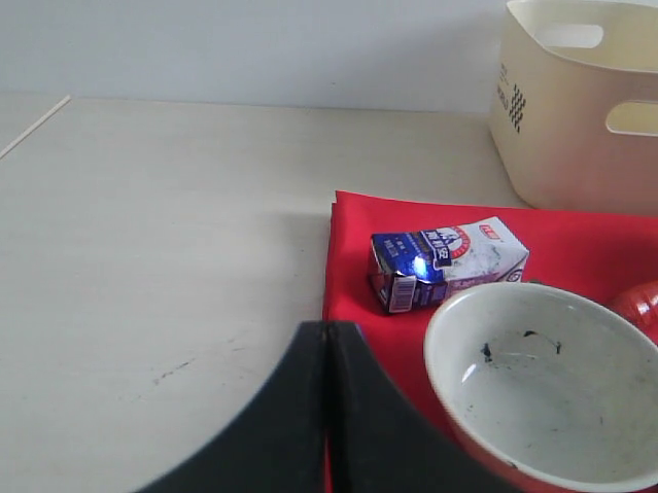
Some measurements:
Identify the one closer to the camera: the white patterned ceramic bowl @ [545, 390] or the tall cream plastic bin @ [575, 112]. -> The closer one is the white patterned ceramic bowl.
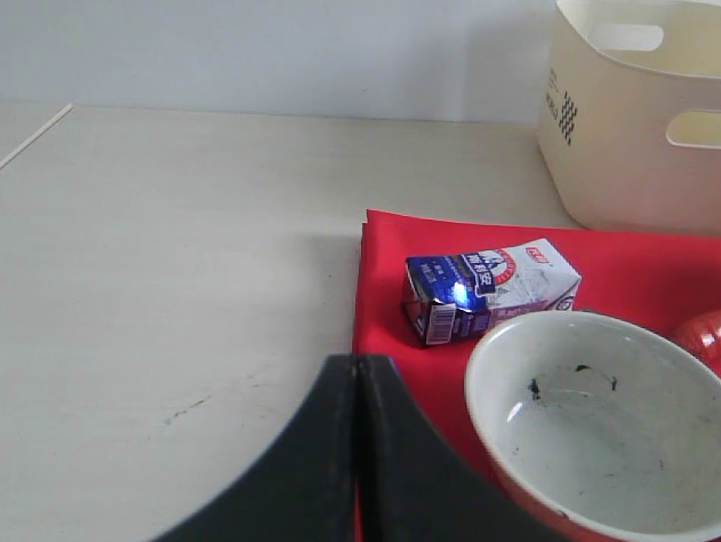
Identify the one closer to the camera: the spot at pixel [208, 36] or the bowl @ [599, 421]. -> The closer one is the bowl @ [599, 421].
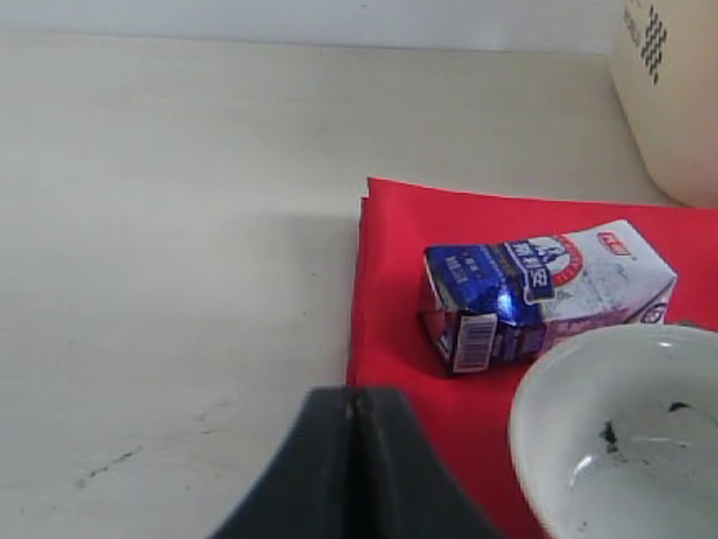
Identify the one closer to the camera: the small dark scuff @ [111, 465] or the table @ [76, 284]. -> The closer one is the small dark scuff.
